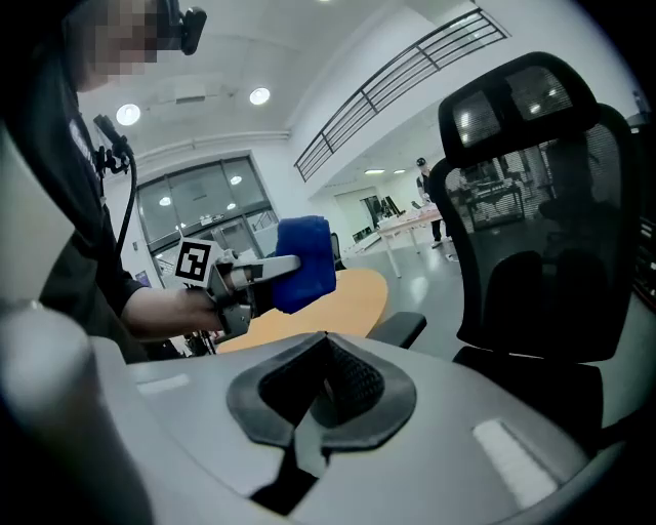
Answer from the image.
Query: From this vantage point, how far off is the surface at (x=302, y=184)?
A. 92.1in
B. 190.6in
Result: B.
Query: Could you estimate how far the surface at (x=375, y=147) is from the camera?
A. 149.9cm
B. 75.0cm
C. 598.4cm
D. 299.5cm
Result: D.
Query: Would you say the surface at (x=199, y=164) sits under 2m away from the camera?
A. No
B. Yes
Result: A.
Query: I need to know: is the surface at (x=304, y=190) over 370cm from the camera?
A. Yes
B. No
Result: A.
